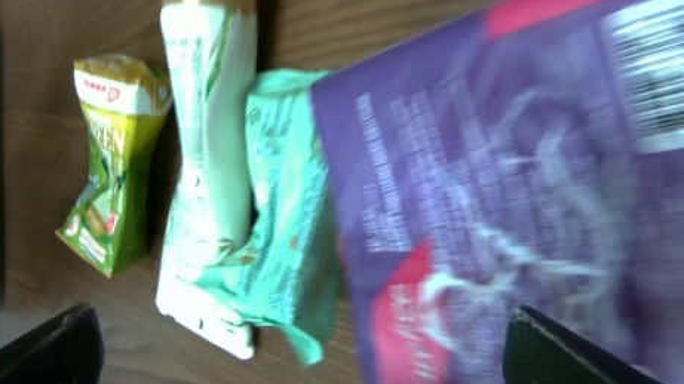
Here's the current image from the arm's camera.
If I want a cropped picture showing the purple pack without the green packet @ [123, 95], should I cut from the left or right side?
left

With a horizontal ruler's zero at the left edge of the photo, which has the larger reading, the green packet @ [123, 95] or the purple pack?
the purple pack

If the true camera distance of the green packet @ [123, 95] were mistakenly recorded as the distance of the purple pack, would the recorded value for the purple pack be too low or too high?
too high

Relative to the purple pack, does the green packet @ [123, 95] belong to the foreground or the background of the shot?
the background

